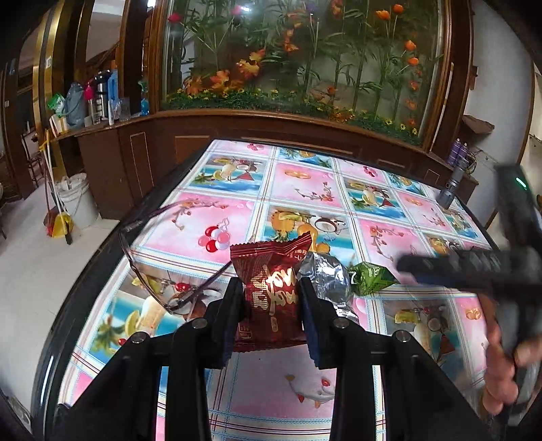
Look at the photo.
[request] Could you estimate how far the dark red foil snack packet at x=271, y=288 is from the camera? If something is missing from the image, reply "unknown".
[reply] 10.0 centimeters
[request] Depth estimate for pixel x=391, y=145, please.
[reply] 109.5 centimeters
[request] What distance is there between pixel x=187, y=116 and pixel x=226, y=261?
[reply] 111.0 centimeters
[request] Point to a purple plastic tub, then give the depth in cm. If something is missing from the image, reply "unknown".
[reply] unknown
